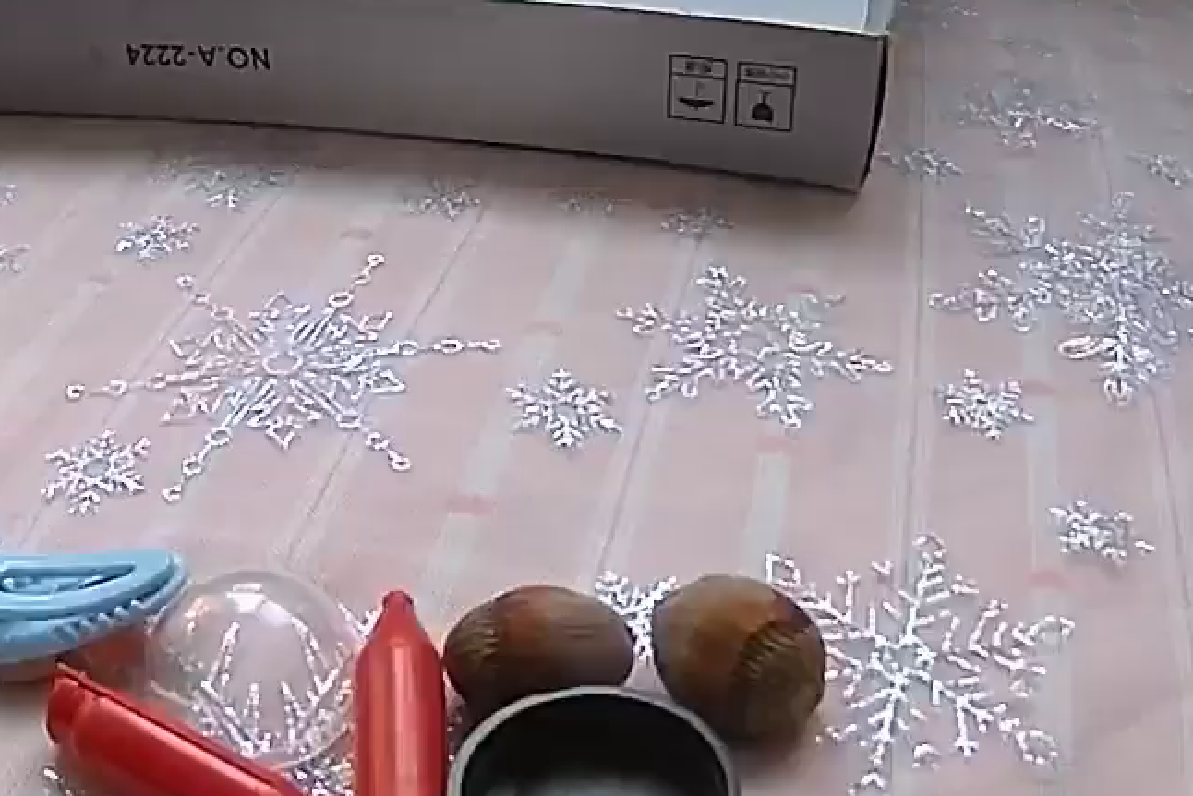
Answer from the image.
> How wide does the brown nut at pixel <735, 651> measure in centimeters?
2.3
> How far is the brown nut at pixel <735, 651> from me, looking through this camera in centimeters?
17.0
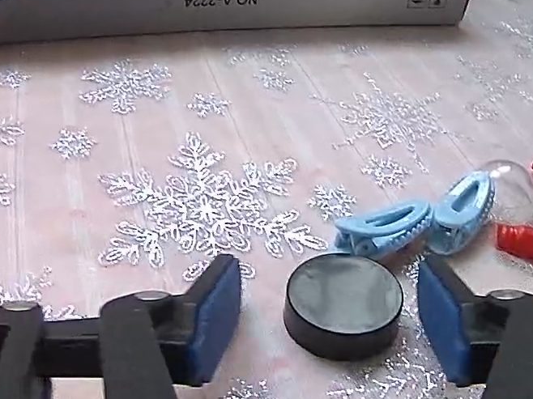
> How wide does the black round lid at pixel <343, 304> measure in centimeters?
3.1
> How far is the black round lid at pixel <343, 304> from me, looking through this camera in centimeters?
16.2
